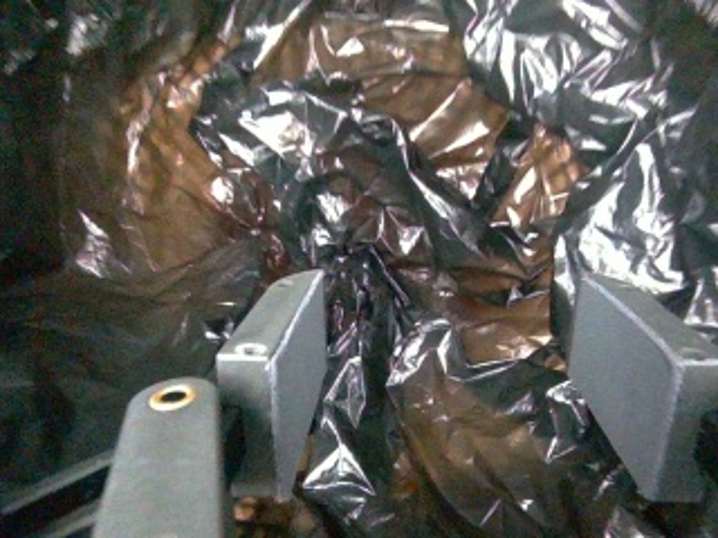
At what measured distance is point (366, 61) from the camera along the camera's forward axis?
0.741 ft

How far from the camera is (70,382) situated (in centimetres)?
12.9

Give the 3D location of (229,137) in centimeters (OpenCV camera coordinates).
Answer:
(-4.8, -4.9, 18.6)

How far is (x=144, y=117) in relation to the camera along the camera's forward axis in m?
0.22

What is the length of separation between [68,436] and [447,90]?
0.643 ft

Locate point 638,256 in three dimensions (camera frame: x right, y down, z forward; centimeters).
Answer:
(7.7, -0.3, 12.7)

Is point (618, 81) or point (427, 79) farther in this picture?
point (427, 79)

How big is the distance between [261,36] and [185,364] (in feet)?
0.50

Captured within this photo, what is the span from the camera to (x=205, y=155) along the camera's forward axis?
9.11 inches

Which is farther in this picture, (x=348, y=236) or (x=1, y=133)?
(x=348, y=236)

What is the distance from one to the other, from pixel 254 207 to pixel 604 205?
15.2cm

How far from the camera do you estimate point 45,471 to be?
10.6cm

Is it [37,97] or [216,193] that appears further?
[216,193]

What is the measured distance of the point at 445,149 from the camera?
230mm

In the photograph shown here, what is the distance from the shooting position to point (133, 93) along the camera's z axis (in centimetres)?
20.9

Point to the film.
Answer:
(443, 370)

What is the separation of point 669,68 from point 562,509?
130 mm

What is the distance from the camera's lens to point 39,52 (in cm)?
16.4
